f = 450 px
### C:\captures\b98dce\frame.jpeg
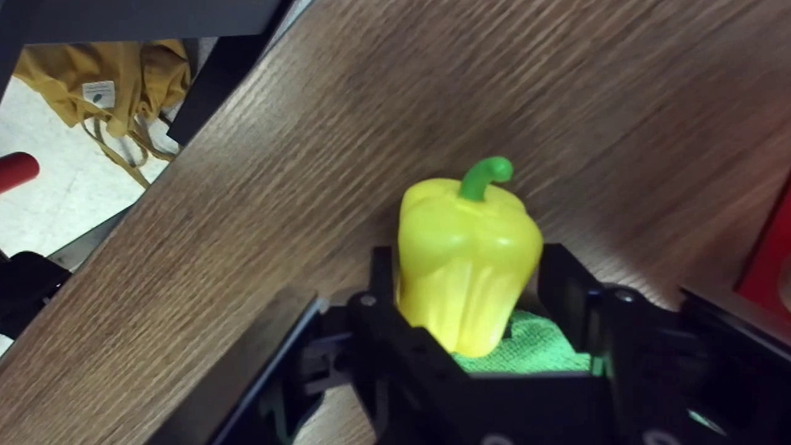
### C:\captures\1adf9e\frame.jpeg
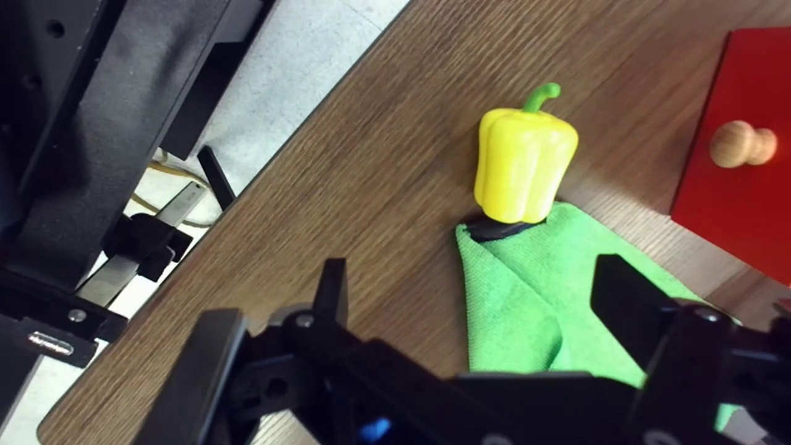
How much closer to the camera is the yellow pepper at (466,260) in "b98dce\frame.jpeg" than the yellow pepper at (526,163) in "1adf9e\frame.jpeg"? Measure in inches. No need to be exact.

3 inches

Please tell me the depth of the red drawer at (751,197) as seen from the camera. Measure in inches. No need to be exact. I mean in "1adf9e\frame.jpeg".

About 9 inches

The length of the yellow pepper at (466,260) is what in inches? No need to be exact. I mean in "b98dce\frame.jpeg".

About 3 inches

